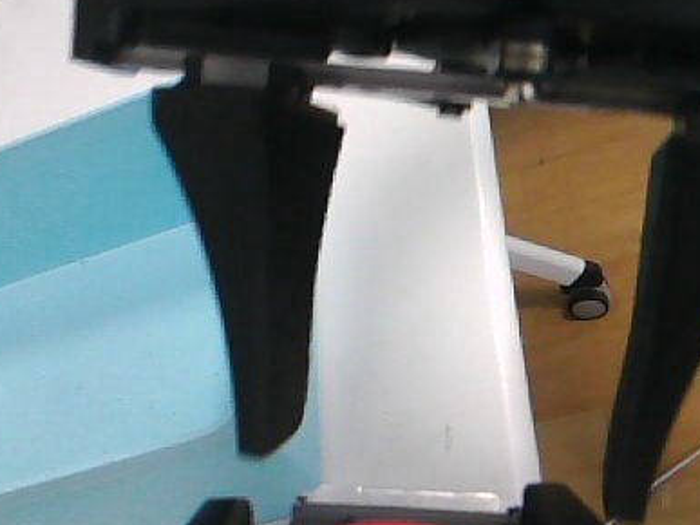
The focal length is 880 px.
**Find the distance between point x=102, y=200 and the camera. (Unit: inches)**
22.2

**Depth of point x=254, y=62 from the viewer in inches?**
6.7

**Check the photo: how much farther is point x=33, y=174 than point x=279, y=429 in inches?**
13.4

